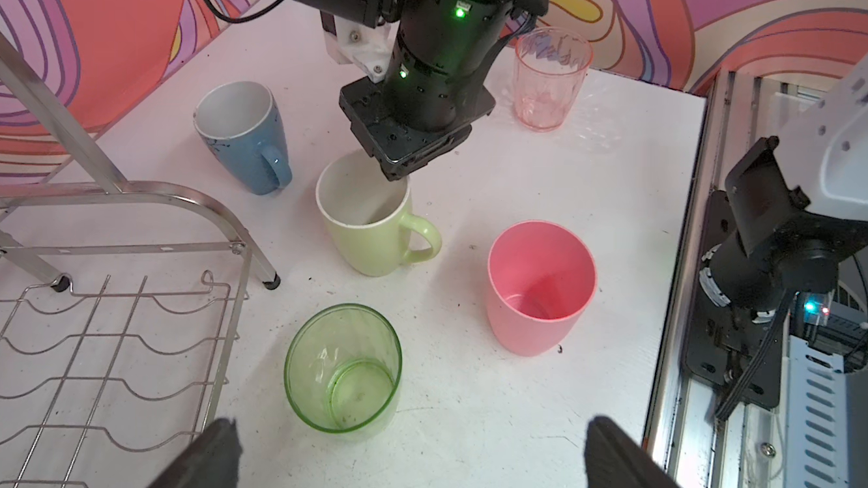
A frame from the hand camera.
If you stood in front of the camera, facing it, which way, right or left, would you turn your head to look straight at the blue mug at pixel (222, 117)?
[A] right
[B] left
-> [A] right
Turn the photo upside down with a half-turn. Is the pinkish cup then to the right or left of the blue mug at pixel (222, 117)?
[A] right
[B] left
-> [B] left
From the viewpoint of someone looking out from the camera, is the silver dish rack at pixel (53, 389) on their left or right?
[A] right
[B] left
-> [B] left
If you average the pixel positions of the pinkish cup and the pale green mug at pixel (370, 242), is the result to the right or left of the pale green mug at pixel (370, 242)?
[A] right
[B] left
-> [A] right
